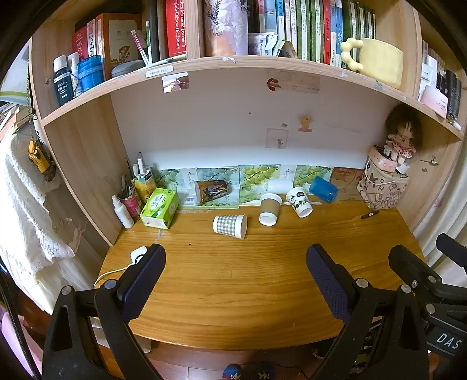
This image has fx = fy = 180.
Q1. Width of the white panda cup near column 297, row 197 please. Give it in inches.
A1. 2.3 in

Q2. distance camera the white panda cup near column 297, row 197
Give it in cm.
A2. 55.9 cm

